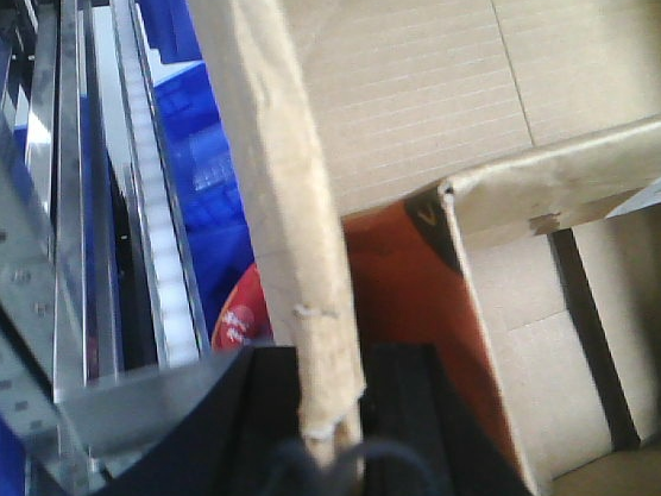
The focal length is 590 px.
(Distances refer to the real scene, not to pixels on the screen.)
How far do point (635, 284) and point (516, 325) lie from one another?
2.90 inches

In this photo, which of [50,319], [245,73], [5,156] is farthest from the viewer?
[50,319]

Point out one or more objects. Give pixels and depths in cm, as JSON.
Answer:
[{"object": "cardboard box", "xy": [413, 66], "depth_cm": 29.3}]

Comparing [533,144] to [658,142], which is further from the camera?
[533,144]

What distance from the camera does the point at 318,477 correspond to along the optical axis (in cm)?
7.9

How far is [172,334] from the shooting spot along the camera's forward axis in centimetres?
48.8

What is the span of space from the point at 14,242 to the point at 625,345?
0.38 m

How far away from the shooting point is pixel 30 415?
0.48 metres

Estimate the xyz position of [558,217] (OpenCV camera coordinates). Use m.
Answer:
(0.093, -0.013, 0.241)

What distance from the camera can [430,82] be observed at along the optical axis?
294 millimetres

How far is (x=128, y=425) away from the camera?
1.487 feet

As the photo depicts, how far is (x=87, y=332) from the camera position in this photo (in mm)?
455

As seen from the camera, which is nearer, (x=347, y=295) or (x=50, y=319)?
(x=347, y=295)

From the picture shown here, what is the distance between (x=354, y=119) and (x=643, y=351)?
0.630ft

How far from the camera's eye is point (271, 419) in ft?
0.29

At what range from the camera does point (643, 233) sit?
318 mm

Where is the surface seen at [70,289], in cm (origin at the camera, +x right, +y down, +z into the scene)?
(-20.1, 3.2, 45.8)

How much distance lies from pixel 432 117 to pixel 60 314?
1.040 feet
